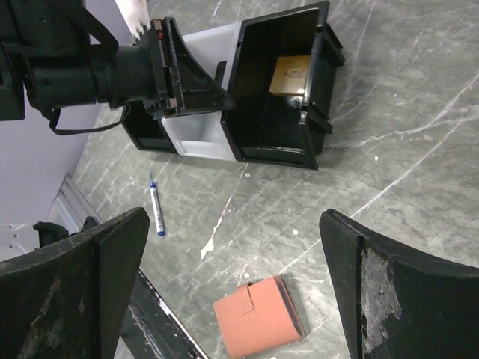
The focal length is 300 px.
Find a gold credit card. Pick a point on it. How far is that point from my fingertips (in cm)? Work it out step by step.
Where the fingertips would meet: pixel (238, 210), depth ≈ 14.9 cm
Gold credit card: pixel (288, 81), depth ≈ 40.5 cm
Ahead = object depth − fingertip depth = 40.5 − 14.9 = 25.6 cm
Right of the fingertips ≈ 6.3 cm
Down from the fingertips ≈ -14.8 cm
Distance = √(ahead² + right² + down²) = √(25.6² + 6.3² + (-14.8)²) = 30.2 cm
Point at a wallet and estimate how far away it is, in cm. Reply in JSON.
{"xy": [258, 318], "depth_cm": 35.6}
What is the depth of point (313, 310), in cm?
34.3
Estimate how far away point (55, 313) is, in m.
0.077
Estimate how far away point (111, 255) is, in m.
0.107
